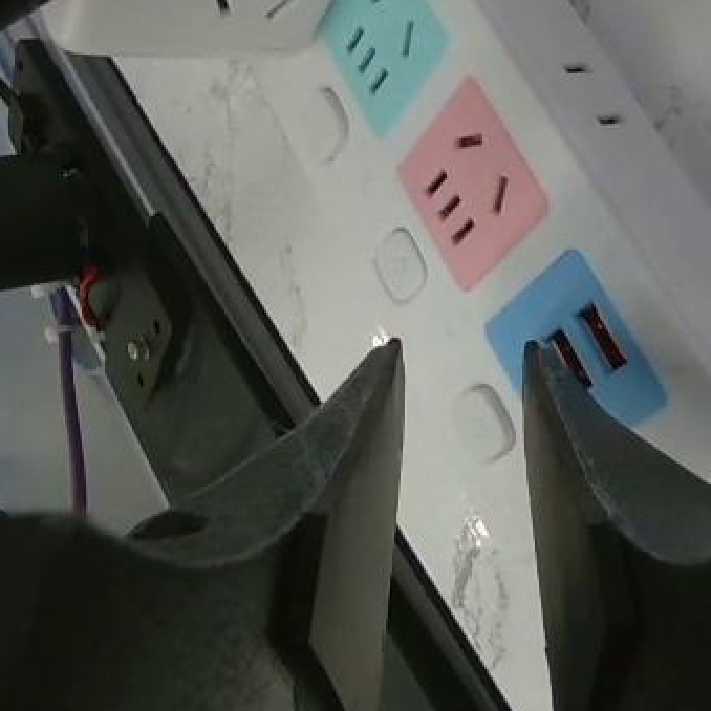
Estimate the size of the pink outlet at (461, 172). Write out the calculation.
Actual span ≈ 3.2 cm
Edge pixels: (432, 123), (509, 251)
Apparent span = √((509 - 432)² + (251 - 123)²) = 149 px
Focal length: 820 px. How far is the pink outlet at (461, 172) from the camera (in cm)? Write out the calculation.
Depth = focal length × actual span / apparent span = 820 × 3.2 / 149 = 17.6 cm
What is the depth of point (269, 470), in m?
0.09
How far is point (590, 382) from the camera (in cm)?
15.7
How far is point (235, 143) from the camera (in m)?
0.30
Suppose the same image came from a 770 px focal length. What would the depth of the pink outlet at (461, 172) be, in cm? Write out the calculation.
Depth = focal length × actual span / apparent span = 770 × 3.2 / 149 = 16.5 cm
